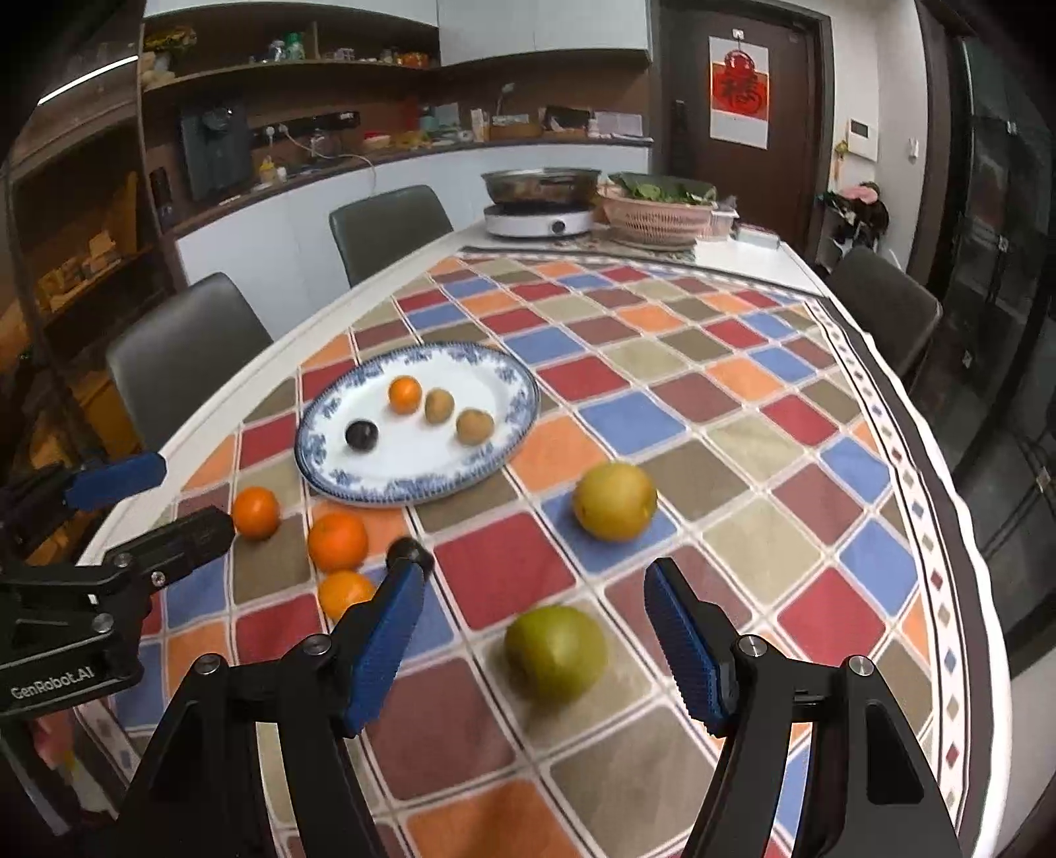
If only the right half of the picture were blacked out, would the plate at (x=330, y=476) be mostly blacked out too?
no
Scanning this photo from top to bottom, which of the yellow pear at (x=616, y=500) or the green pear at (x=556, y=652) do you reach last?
the green pear
